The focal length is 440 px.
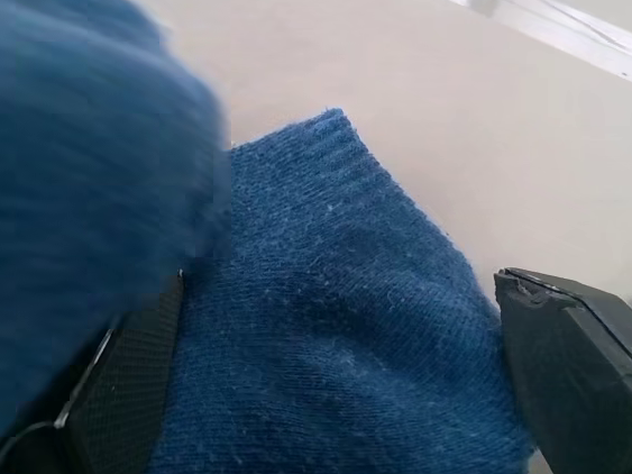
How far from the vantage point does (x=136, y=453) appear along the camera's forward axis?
0.07 meters

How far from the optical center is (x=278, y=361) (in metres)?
0.08

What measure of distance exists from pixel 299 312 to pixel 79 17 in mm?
63

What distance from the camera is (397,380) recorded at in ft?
0.28

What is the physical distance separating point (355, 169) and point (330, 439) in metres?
0.06

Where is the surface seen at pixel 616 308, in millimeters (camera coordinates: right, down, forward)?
(49, 12, 73)

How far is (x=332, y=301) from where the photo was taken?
88mm

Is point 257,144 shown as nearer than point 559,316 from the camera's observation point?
No

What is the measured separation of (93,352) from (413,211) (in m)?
0.07

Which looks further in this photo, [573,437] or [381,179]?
[381,179]

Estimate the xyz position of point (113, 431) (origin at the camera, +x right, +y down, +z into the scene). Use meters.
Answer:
(-0.029, 0.028, 0.061)

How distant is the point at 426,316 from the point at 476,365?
0.01m

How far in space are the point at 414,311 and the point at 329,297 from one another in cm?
1.7

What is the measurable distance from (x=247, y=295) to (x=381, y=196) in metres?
0.04

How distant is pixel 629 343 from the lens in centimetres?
6.5

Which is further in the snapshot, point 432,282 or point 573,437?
point 432,282

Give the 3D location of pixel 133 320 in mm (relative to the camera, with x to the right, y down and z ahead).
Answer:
(-28, 13, 68)

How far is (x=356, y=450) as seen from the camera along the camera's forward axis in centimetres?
7.6

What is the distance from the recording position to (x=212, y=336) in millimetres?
87

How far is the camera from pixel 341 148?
0.349ft

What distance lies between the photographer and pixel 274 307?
8.7 cm
